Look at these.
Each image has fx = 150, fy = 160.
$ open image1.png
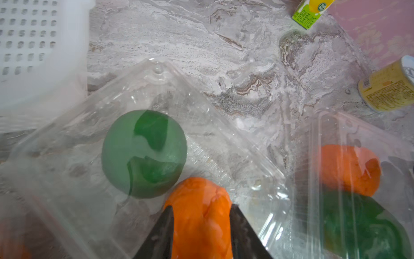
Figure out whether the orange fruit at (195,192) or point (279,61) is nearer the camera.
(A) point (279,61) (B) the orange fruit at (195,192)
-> B
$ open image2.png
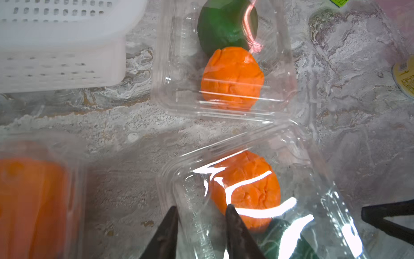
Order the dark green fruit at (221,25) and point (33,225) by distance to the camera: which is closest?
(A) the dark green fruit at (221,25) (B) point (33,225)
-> B
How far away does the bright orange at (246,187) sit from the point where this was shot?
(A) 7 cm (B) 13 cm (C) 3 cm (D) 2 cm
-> B
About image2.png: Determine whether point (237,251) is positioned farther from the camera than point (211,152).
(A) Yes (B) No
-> B
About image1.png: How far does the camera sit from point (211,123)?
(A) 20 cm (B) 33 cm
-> A
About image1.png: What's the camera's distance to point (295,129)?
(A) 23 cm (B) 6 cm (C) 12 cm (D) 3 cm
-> A
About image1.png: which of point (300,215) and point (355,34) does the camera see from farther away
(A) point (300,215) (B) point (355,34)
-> B
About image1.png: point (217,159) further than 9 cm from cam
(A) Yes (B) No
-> A
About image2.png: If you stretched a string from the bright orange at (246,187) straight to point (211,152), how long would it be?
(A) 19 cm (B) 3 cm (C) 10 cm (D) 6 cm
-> D
